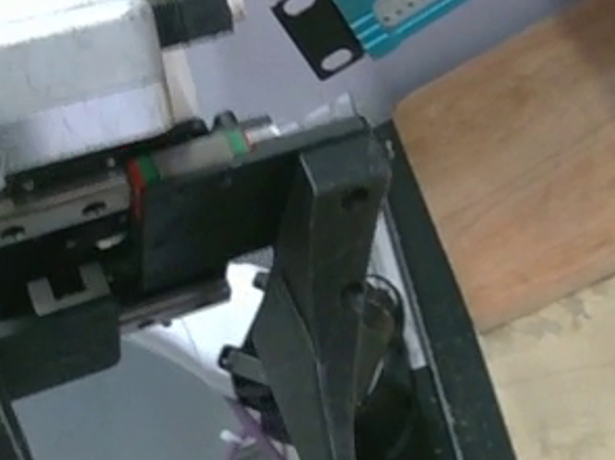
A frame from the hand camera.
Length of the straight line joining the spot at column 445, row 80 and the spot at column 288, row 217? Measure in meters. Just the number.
0.497
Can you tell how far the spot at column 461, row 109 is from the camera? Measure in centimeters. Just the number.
68.7
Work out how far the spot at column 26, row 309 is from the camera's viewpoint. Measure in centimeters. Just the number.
23.2
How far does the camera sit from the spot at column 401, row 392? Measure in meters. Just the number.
0.558
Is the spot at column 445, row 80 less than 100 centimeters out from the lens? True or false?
true
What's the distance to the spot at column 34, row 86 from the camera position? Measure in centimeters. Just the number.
15.5
